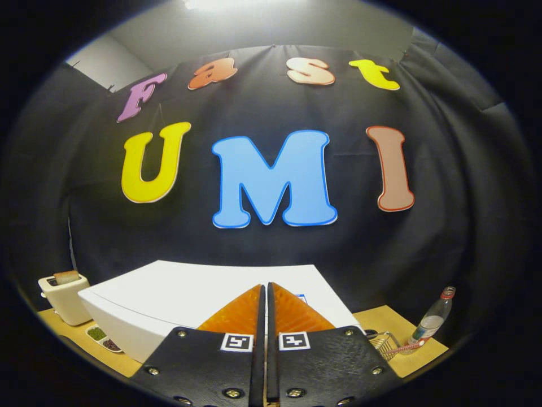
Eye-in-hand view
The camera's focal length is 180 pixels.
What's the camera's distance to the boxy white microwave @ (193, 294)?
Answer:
23.5 cm
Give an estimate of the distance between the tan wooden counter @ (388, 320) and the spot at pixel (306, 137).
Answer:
68.5 cm
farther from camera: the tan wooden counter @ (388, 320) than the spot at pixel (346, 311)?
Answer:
yes
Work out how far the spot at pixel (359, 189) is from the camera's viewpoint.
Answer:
45.8 cm
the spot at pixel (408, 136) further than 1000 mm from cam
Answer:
no
